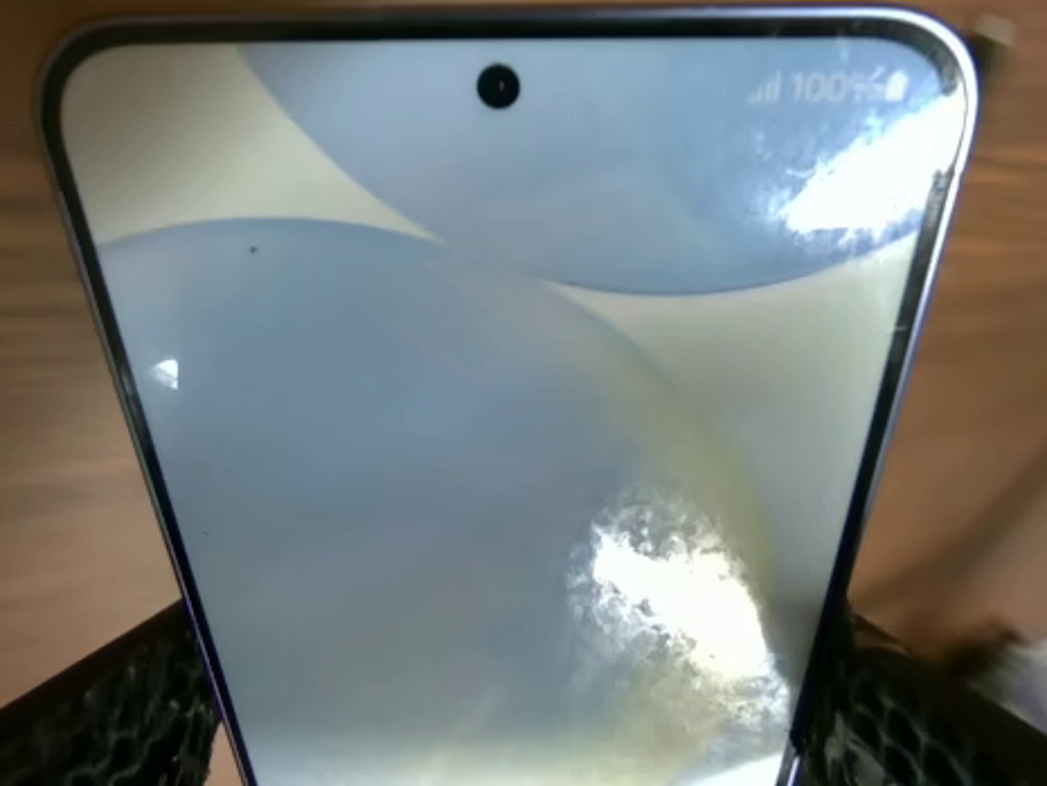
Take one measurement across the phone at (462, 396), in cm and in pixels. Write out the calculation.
Actual span: about 8.1 cm
Edges: (120, 396), (899, 396)
Apparent span = 899 - 120 = 779 px
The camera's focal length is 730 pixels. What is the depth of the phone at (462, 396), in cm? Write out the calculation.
Depth = focal length * actual span / apparent span = 730 * 8.1 / 779 = 7.6 cm
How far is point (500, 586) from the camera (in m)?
0.085
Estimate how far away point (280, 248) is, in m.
0.069
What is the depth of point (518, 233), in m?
0.069
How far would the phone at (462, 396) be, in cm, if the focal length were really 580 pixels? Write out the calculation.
Depth = focal length * actual span / apparent span = 580 * 8.1 / 779 = 6.0 cm
